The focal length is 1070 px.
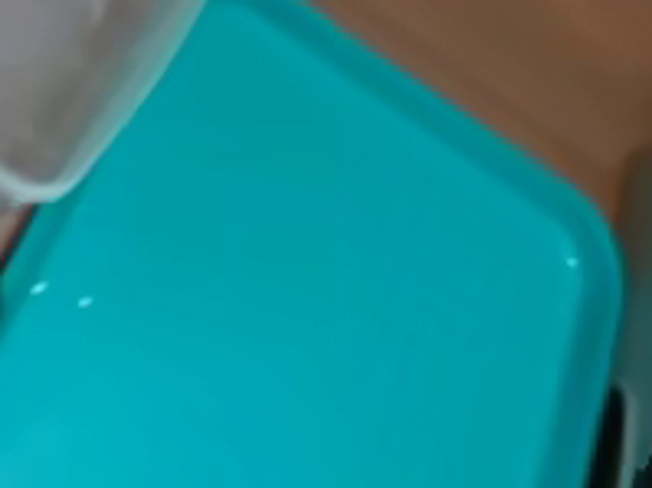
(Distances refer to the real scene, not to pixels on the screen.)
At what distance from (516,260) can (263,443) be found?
0.189m

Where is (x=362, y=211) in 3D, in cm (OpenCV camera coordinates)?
(1.6, -1.8, 56.2)

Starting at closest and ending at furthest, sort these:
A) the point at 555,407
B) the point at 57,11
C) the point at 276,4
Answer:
the point at 57,11
the point at 276,4
the point at 555,407

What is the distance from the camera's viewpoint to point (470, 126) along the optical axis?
0.595 meters

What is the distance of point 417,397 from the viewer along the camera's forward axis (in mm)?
552

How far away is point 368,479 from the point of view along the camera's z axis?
525 mm

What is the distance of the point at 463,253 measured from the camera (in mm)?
591

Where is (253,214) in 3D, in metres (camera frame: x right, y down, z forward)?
(-0.037, -0.015, 0.526)

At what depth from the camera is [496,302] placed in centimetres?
59.4

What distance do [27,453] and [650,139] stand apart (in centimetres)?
44.0

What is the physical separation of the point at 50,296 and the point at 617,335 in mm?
313

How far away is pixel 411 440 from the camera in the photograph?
54.4 centimetres

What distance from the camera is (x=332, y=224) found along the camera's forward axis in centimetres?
55.1

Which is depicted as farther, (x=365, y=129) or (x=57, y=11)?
(x=365, y=129)

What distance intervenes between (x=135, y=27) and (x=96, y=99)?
60mm

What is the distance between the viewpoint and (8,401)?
1.440ft

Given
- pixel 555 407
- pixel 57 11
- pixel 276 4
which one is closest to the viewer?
pixel 57 11

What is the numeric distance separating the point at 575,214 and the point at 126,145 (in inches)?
10.42

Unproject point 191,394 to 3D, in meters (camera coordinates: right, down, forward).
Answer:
(-0.062, 0.067, 0.486)

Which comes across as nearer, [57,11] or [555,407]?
[57,11]

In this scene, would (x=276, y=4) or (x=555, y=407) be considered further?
(x=555, y=407)

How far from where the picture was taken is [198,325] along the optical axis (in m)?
0.496

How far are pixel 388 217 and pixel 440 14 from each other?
0.140m
